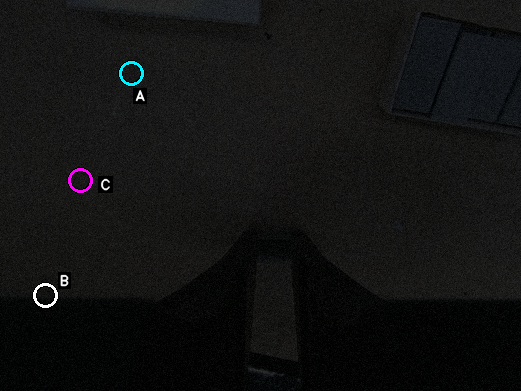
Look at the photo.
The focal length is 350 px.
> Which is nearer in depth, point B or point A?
Point A
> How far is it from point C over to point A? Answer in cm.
5.0 cm
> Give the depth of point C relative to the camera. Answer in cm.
14.4 cm
